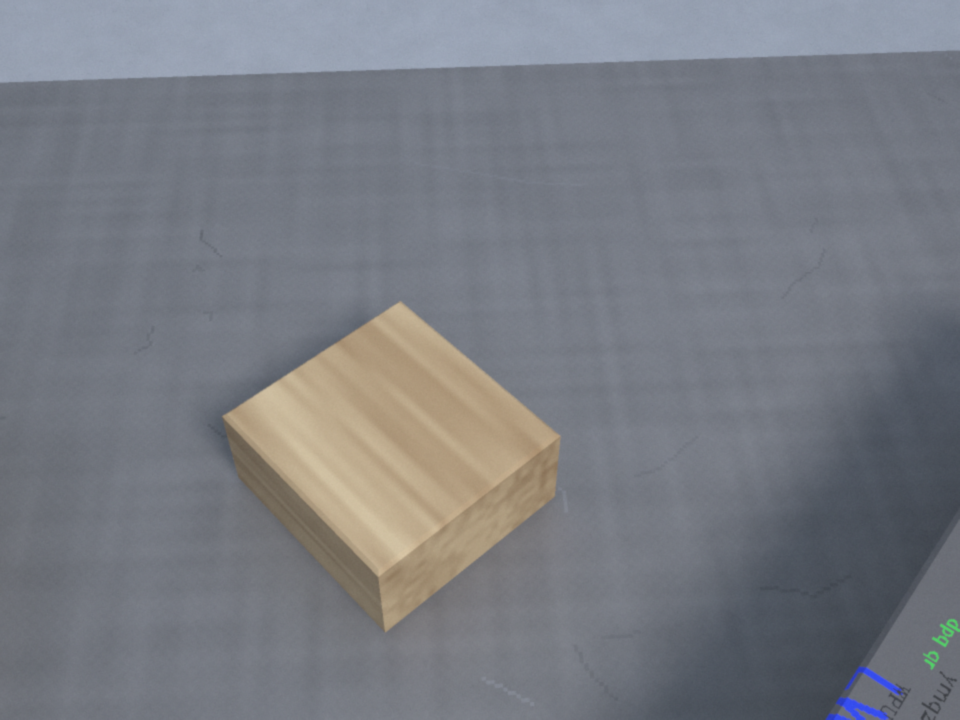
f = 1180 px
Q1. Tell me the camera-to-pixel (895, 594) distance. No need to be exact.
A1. 203 mm

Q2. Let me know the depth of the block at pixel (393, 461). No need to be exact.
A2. 195 mm

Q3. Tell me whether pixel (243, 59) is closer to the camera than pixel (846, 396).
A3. no

